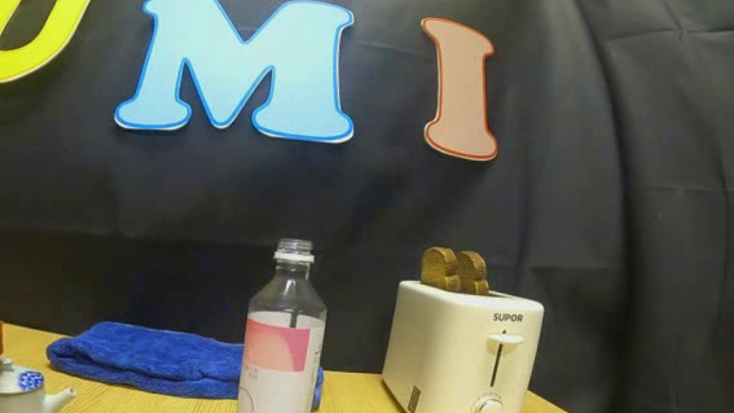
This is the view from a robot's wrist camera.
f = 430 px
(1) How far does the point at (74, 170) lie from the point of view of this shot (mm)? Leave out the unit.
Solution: 483
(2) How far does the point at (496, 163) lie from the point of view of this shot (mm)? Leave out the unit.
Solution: 700
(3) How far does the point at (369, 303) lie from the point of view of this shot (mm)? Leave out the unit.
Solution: 599
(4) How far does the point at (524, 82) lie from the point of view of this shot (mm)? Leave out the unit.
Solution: 746
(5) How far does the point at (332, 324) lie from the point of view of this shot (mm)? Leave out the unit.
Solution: 580
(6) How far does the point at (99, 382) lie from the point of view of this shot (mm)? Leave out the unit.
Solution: 339
